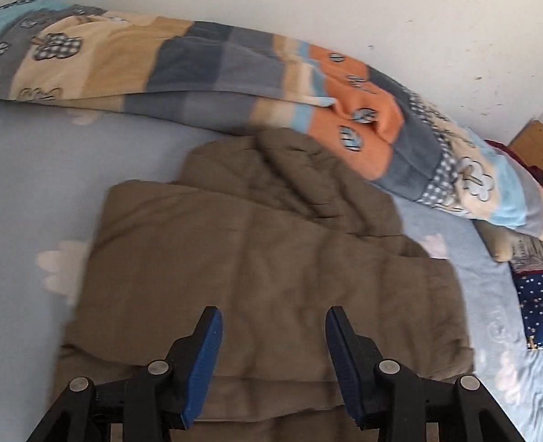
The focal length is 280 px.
<question>Next, the distance between the point at (76, 260) and the spot at (278, 256). Round it. Tell me briefly.</question>
<answer>Roughly 22 cm.</answer>
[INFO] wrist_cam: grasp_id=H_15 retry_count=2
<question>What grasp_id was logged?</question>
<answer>The logged grasp_id is H_15.</answer>
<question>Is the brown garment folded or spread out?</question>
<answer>Folded</answer>
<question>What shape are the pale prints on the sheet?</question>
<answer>Flower-shaped</answer>
<question>Looking at this photo, what's the depth of the point at (215, 109)? Round it. Tell me briefly.</question>
<answer>Somewhere near 42 cm.</answer>
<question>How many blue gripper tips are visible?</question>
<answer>There are two blue gripper tips.</answer>
<question>Camera distance of the point at (76, 260)? Round it. Tell me briefly.</question>
<answer>Maybe 25 cm.</answer>
<question>Would you say the point at (505, 195) sits under 30 cm away from the camera? Reply YES or NO.</question>
<answer>NO</answer>
